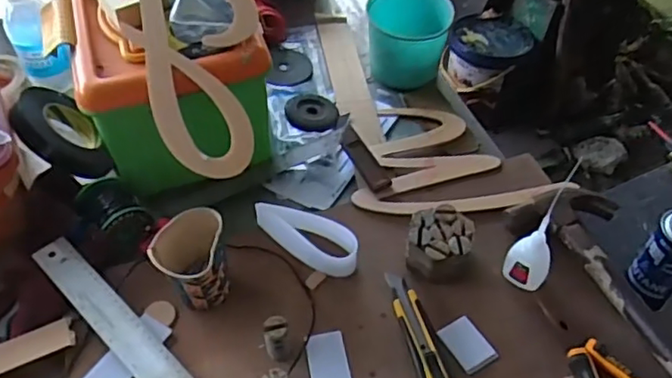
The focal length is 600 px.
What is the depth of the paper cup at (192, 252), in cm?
63.0
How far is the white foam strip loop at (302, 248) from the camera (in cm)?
68.9
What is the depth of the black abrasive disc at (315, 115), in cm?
85.5
